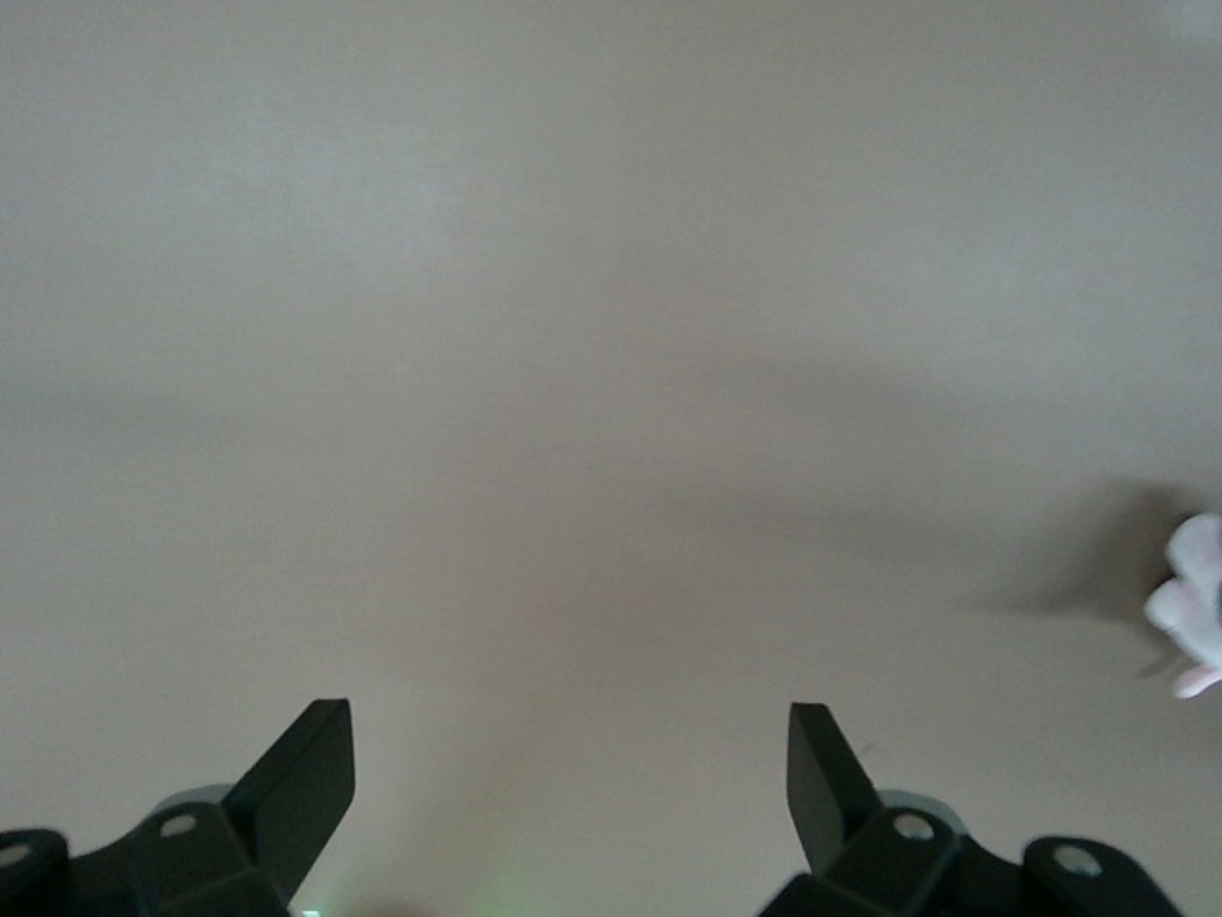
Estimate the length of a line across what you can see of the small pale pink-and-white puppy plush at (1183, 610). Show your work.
Real size ≈ 14.4 cm
Edges: (1183, 522), (1183, 696)
Apparent size = 696 − 522 = 174 px
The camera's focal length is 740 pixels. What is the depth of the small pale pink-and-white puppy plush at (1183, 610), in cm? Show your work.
Distance from the camera = focal length × real size ÷ apparent size = 740 × 14.4 ÷ 174 = 61.2 cm
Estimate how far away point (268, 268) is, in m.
0.53
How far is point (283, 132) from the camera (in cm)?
51.0
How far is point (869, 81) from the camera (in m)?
0.51
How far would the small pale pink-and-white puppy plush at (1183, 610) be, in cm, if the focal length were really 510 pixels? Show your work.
Distance from the camera = focal length × real size ÷ apparent size = 510 × 14.4 ÷ 174 = 42.2 cm
